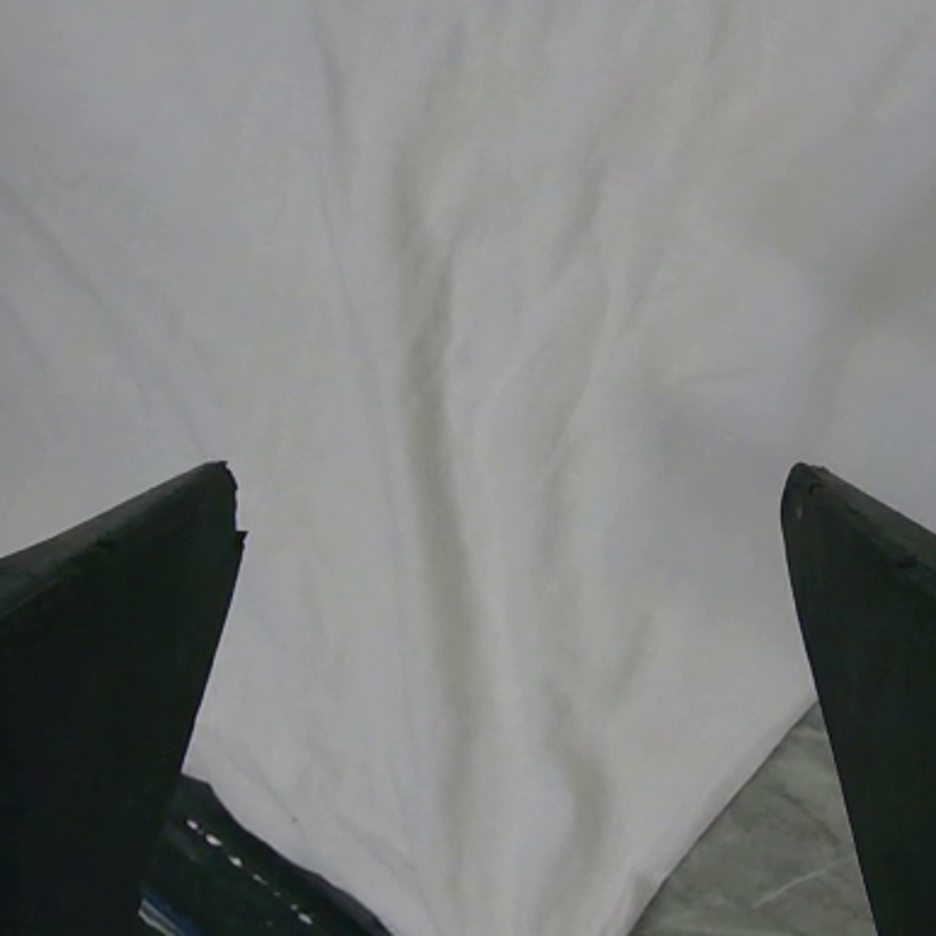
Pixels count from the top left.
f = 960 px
Estimate the distance from the fingertips to the white cloth at pixel (515, 175).
135 millimetres
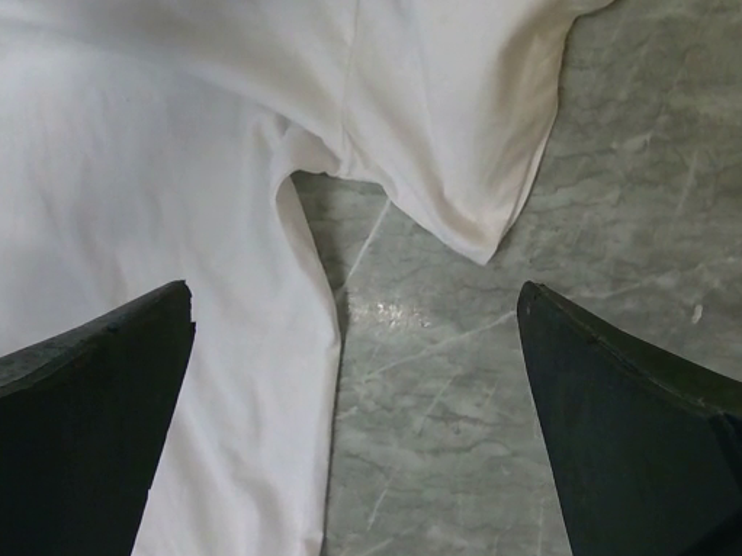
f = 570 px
Estimate the distance from the fingertips to the white T-shirt at pixel (122, 77).
262 millimetres
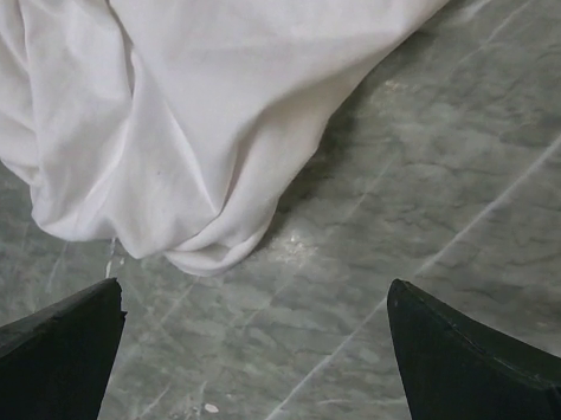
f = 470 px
Estimate the distance from the fingertips to the fabric at pixel (158, 89).
111 millimetres
